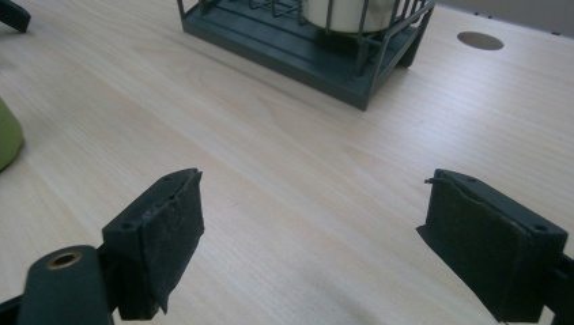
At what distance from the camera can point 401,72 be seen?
0.924ft

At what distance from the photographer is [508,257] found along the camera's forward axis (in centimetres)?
6.8

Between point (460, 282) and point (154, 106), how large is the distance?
23.3cm

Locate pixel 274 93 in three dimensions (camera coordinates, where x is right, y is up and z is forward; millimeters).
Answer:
(-11, 59, 250)

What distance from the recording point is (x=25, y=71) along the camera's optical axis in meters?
0.263

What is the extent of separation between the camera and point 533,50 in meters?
0.327

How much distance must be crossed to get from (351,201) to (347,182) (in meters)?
0.014

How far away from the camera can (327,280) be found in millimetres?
143

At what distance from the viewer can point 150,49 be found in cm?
29.8

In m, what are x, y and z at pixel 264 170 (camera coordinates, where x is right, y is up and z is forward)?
(-0.014, -0.005, 0.190)

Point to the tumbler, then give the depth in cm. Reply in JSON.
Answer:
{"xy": [352, 14], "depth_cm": 21.2}

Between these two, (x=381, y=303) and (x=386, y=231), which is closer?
(x=381, y=303)

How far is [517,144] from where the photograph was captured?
8.45 inches

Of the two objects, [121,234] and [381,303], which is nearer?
[121,234]

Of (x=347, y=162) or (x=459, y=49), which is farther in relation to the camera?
(x=459, y=49)

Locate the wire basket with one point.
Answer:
[318,52]

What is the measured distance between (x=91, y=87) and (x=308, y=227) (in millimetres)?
220

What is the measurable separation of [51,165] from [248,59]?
183 millimetres

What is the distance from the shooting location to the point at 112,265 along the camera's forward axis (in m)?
0.063
